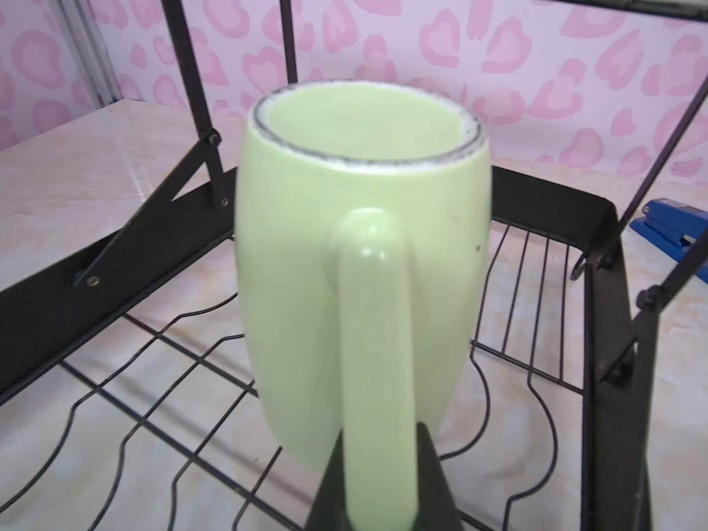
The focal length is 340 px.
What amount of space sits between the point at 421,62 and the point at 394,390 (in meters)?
0.51

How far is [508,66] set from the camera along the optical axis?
438 millimetres

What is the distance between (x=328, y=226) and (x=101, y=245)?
19.1cm

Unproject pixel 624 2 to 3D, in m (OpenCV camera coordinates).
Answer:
(0.093, -0.085, 0.106)

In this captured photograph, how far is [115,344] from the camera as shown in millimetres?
241

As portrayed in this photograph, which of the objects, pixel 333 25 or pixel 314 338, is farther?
pixel 333 25

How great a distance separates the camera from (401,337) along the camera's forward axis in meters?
0.06

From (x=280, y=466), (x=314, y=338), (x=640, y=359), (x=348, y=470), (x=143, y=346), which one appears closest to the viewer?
(x=348, y=470)

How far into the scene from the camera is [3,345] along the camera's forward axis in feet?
0.59

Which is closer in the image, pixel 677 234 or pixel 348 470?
pixel 348 470

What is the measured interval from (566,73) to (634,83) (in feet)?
0.29

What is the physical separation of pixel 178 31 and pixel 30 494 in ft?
0.77

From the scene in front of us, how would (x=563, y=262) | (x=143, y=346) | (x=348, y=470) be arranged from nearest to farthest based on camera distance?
(x=348, y=470)
(x=143, y=346)
(x=563, y=262)

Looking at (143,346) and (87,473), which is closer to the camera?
(87,473)

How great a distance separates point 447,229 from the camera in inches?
2.87

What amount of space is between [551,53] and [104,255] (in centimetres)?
52.3

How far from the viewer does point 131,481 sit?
0.602 ft

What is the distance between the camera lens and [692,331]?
0.25m

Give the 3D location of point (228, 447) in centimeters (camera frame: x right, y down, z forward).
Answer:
(-6.8, 9.4, 19.4)

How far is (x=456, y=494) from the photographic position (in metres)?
0.17

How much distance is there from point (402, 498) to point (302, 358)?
40 mm

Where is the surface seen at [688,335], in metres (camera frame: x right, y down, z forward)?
(0.268, 0.052, 0.249)

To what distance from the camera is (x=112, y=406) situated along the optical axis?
0.692 feet
